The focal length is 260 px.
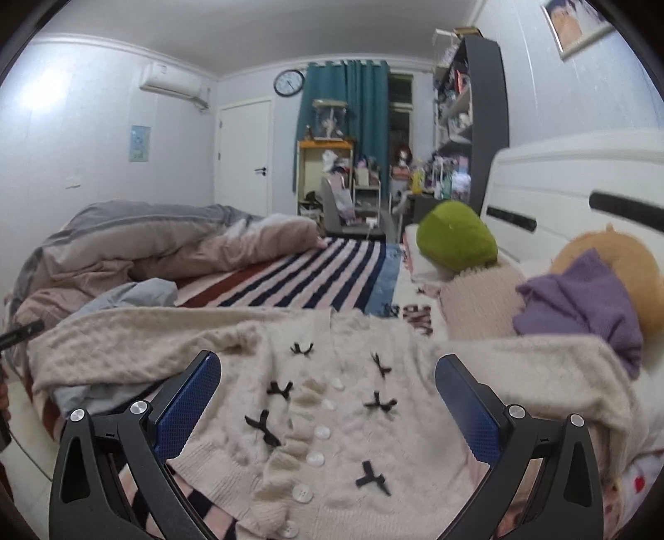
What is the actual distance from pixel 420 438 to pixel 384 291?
1.796ft

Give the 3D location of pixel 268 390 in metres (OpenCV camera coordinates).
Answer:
(-0.087, 0.163, 0.353)

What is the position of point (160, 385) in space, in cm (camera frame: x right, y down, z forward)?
(-28.9, 17.9, 35.1)

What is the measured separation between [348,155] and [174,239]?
2403mm

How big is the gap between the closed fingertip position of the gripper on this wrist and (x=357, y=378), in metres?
0.30

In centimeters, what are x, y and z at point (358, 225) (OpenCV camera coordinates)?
(25.7, -46.3, 204.5)

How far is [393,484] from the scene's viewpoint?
8.39 inches

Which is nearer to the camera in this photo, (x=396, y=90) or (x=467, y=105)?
(x=467, y=105)

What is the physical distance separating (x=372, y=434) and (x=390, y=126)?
3.18 metres

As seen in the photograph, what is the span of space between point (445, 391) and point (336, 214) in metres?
1.88

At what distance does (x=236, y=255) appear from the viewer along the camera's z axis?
878 mm

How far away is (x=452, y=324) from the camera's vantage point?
1.758ft

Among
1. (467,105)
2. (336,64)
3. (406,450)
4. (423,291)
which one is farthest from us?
(336,64)

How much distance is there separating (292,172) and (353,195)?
89.3cm

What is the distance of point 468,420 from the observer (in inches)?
2.93

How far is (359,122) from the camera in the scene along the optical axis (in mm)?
2510

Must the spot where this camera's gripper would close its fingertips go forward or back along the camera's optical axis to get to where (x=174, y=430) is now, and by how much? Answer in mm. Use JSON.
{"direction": "back", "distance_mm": 63}

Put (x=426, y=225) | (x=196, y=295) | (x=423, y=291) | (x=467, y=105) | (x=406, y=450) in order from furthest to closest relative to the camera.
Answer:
1. (x=467, y=105)
2. (x=426, y=225)
3. (x=423, y=291)
4. (x=196, y=295)
5. (x=406, y=450)

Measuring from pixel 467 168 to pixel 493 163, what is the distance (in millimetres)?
671

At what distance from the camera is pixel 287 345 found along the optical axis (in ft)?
1.60

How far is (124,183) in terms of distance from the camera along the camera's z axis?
184.7 cm

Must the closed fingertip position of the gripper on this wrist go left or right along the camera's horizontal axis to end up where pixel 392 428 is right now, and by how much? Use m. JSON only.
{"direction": "right", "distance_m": 0.086}

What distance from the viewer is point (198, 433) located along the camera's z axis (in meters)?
0.27

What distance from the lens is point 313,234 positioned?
1099 mm

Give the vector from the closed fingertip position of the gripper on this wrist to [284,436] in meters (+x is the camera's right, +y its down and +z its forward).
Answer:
(-0.052, 0.151, 0.138)

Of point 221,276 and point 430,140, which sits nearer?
point 221,276

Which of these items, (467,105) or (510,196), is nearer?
(510,196)
